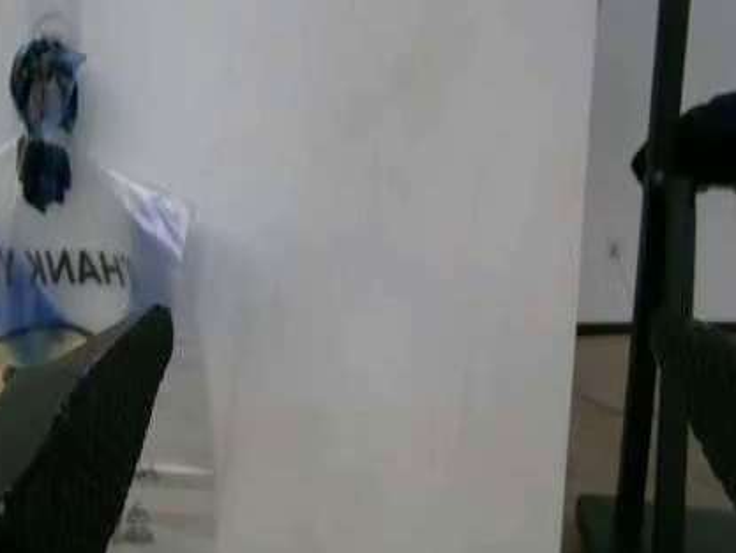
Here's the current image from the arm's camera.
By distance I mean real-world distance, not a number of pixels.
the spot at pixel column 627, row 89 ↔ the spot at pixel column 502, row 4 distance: 1666 mm
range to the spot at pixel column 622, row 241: 2113 mm
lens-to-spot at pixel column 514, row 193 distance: 592 mm
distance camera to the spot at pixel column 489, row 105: 579 mm
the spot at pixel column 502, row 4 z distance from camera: 574 mm
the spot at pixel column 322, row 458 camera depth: 575 mm
